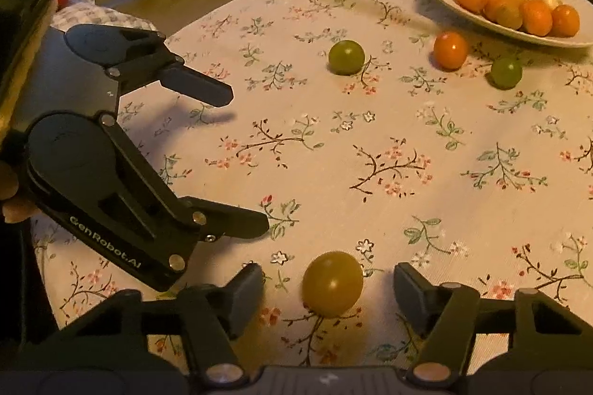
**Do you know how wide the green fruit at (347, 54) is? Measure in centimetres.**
about 3.1 centimetres

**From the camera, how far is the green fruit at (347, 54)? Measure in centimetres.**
about 27.2 centimetres

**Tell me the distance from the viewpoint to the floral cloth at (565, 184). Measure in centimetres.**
about 18.9 centimetres

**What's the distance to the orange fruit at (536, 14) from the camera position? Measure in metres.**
about 0.265 metres

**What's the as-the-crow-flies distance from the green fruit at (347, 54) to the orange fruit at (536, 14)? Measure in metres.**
about 0.195 metres

